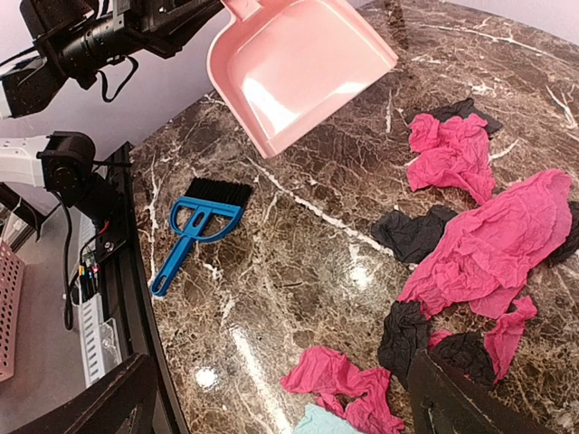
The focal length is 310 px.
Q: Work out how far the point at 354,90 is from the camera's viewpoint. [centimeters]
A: Depth: 22.8 centimeters.
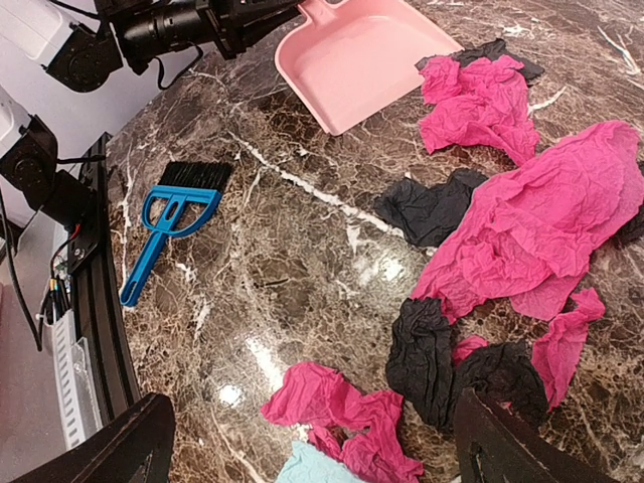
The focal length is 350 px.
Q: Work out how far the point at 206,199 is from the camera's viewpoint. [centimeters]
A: Depth: 29.3 centimeters.
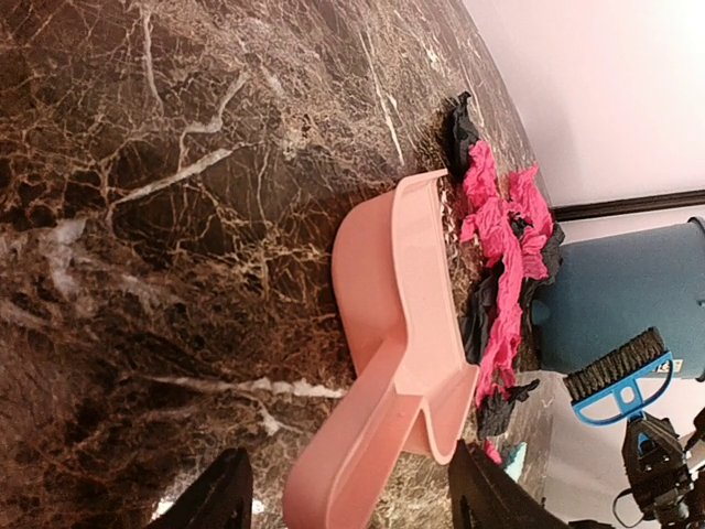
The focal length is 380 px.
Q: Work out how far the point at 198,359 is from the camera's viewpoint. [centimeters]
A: Depth: 10.4 centimeters.
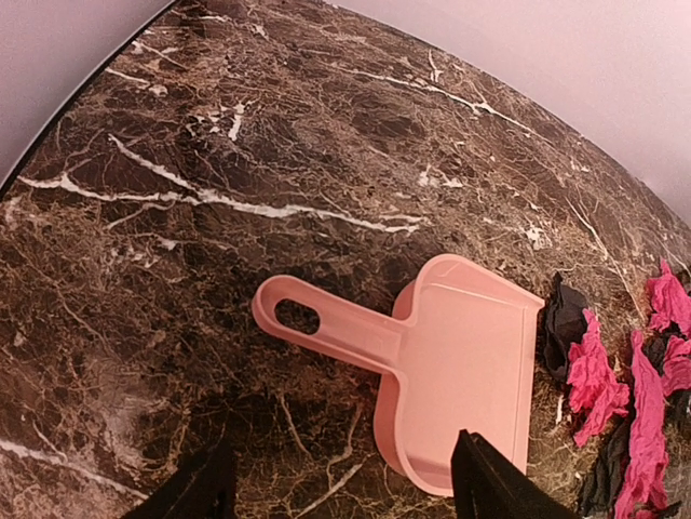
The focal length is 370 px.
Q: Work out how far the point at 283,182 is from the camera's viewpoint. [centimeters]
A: Depth: 23.9 centimeters.
